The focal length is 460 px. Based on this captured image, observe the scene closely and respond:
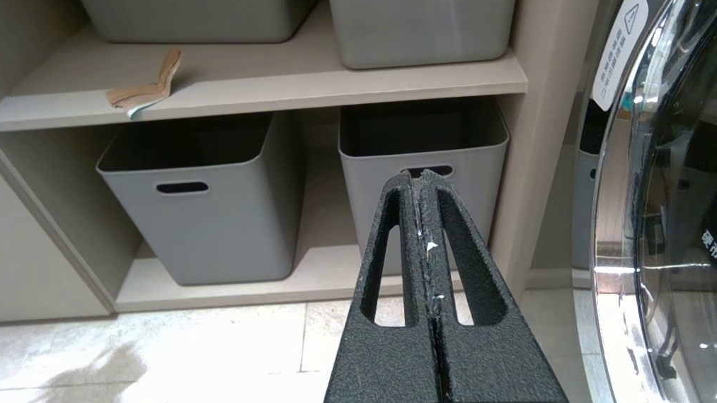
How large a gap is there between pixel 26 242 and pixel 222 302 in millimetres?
331

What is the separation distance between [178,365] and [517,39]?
765mm

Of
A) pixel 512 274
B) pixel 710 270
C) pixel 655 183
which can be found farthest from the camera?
pixel 512 274

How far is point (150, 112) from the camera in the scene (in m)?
0.604

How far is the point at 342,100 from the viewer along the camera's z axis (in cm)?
59.6

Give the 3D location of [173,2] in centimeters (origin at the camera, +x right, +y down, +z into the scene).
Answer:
(-27.6, -29.7, 68.9)

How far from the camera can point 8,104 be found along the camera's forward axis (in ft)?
2.098

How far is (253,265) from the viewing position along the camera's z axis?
0.853 metres

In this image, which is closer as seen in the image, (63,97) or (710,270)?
(710,270)

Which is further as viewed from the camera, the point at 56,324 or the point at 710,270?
the point at 56,324

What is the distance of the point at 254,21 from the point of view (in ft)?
2.272

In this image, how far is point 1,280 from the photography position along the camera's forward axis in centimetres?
80.0

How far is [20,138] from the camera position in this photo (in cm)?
67.0

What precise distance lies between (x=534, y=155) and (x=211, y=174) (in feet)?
1.517

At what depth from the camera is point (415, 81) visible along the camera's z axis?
1.973ft

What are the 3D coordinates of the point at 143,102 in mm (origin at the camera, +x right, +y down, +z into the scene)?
(-283, -130, 611)

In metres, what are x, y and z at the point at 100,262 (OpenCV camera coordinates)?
(-0.466, 0.111, 0.840)

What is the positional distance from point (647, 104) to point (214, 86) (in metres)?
0.521

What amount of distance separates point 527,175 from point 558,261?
132 mm

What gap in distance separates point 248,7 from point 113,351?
65.1 cm

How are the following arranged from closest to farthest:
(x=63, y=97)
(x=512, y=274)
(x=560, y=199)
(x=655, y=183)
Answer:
(x=655, y=183), (x=560, y=199), (x=63, y=97), (x=512, y=274)

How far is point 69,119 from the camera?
609 mm

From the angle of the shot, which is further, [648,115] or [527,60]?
[527,60]
